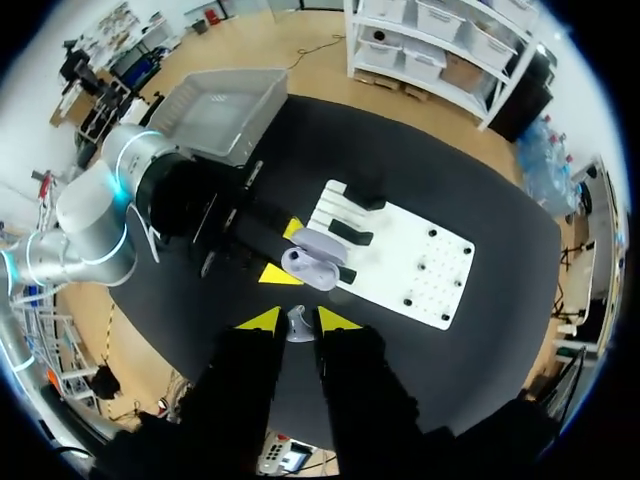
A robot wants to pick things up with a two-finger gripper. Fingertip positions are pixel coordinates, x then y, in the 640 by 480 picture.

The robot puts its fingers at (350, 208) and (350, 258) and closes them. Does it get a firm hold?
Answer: No

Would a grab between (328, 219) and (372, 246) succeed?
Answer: Yes

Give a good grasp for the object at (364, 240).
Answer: [[327, 222], [371, 247]]

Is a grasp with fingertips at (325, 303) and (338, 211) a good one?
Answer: No

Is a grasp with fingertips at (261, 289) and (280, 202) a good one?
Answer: Yes

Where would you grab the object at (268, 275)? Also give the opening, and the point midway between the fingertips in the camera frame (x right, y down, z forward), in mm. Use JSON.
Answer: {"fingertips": [[259, 291], [285, 201]], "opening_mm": 90, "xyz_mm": [-33, 11, 199]}

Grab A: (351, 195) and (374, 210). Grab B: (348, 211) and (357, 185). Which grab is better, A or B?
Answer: B

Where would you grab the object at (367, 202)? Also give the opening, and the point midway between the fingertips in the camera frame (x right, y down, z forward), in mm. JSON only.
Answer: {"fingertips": [[357, 214], [367, 190]], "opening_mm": 44, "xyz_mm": [89, -50, 329]}

